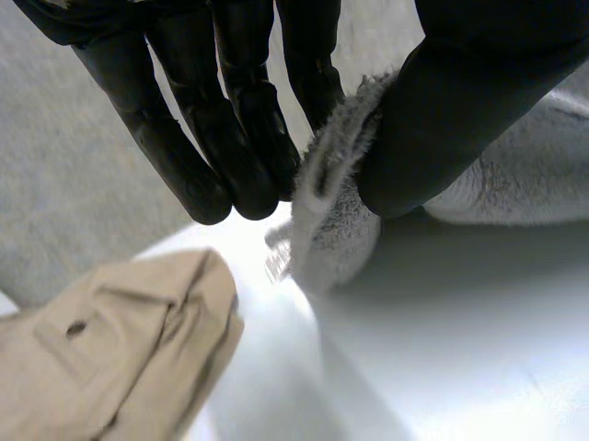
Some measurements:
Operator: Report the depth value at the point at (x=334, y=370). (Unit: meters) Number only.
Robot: 0.243
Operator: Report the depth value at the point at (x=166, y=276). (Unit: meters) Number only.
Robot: 0.342
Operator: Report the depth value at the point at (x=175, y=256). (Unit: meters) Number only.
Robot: 0.375
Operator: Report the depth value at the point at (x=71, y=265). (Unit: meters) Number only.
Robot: 0.573
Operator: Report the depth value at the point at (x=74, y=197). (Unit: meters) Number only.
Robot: 0.543
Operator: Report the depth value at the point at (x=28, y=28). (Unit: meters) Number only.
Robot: 0.460
